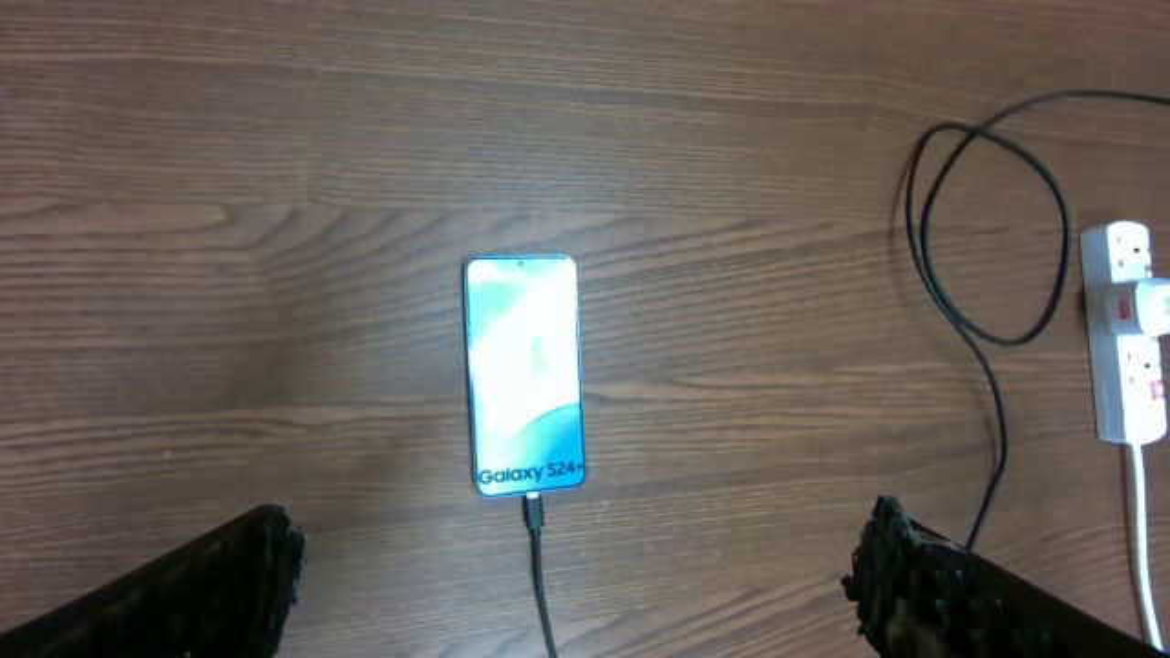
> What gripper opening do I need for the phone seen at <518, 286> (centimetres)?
The phone seen at <518, 286> has a width of 7.4 cm.
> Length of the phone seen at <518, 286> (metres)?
The length of the phone seen at <518, 286> is about 0.156 m.
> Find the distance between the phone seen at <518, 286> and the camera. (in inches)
The camera is separated from the phone seen at <518, 286> by 15.7 in.
